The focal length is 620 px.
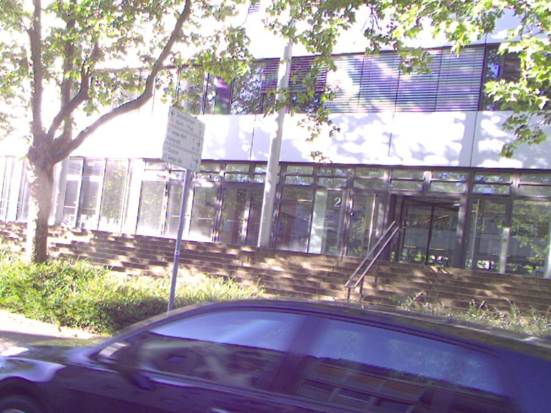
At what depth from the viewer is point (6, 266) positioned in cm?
1144

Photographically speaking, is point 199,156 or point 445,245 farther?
point 445,245

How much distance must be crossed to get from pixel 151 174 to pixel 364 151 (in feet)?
30.1

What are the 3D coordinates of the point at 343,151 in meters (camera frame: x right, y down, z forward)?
(2.25, -1.79, 22.17)

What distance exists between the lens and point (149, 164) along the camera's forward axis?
25.8 metres

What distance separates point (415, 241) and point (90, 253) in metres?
41.1

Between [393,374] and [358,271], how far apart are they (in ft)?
41.6

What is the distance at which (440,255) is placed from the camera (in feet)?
218

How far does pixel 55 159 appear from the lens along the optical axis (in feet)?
37.4

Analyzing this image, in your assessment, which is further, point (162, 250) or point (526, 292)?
point (162, 250)

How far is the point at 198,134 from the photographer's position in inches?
367

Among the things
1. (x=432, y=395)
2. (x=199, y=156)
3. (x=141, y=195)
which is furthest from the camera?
(x=141, y=195)

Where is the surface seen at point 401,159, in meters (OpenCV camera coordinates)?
(4.00, -1.44, 21.43)

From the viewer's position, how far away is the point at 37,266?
1112 centimetres

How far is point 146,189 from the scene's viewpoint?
25774 millimetres

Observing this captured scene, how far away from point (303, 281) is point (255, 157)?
8299mm

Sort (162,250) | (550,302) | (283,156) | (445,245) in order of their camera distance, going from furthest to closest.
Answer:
(445,245)
(283,156)
(162,250)
(550,302)

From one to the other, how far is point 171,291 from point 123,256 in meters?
8.47

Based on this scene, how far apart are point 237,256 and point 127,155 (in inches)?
388

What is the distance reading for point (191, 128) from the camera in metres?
9.12

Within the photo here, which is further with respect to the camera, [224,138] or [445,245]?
[445,245]

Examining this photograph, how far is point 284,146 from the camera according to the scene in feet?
75.3

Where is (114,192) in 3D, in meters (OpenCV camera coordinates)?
(-9.56, -0.83, 35.70)
